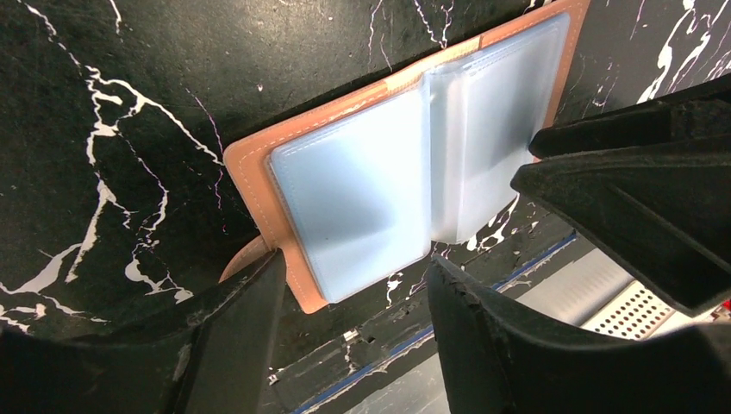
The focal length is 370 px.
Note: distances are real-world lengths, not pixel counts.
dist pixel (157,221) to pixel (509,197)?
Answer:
17.3 cm
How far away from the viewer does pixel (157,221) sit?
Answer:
11.6 cm
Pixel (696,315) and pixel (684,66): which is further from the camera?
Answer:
pixel (684,66)
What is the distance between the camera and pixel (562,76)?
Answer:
18.5 cm
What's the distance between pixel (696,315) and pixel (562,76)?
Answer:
11.9 cm
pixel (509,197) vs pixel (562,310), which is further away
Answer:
pixel (562,310)
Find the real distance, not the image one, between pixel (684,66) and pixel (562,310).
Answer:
39.3 cm
